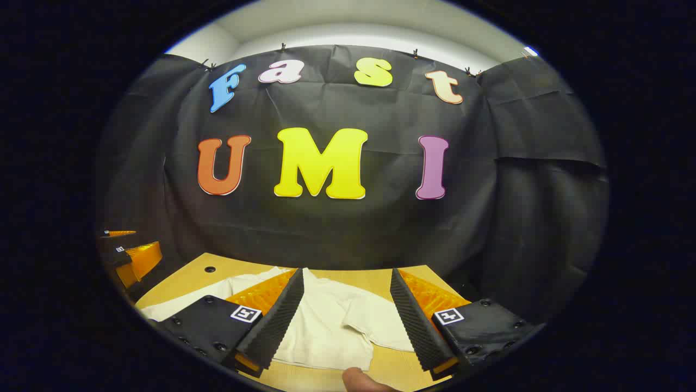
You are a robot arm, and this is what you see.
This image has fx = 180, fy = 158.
**Question:** Which is nearer in depth, pixel (331, 211) or the sleeve at pixel (380, 326)?
**Answer:** The nearer to the camera, of pixel (331, 211) and the sleeve at pixel (380, 326), is the sleeve at pixel (380, 326).

**Question:** For this image, determine the depth of the garment at pixel (326, 332).
**Answer:** From the lens, the garment at pixel (326, 332) is about 32.3cm away.

**Question:** Along the viewing direction, how far away is pixel (209, 172)?
**Answer:** Pixel (209, 172) appears at a camera distance of 57.5cm.

